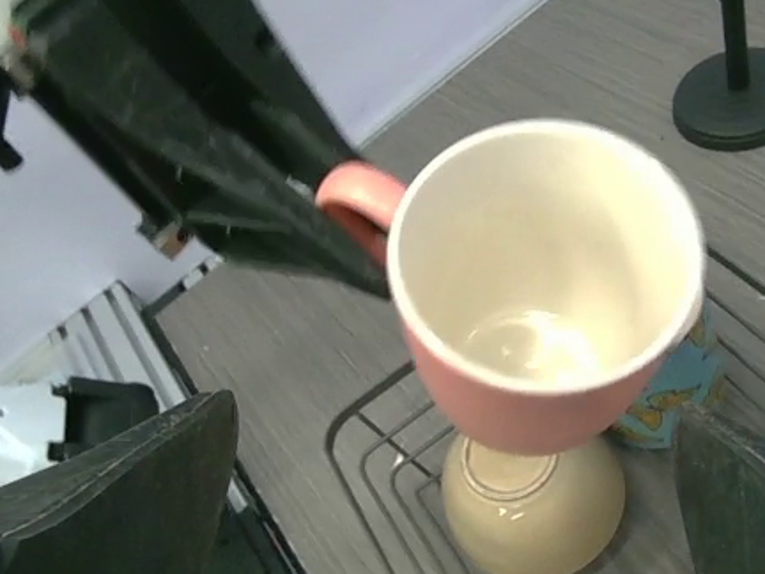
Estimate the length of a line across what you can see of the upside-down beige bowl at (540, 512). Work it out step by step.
Real span ≈ 10.8 cm
Opposite edges: (444, 508), (625, 513)
Span in pixels = √((625 − 444)² + (513 − 508)²) = 181 px
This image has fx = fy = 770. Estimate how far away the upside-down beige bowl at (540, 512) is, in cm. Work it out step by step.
Distance = focal length × real span ÷ span in pixels = 770 × 10.8 ÷ 181 = 45.9 cm
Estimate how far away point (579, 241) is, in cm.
23.4
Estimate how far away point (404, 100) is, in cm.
86.3
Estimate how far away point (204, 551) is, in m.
0.134
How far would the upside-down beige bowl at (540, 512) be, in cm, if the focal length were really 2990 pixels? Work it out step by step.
Distance = focal length × real span ÷ span in pixels = 2990 × 10.8 ÷ 181 = 178.4 cm
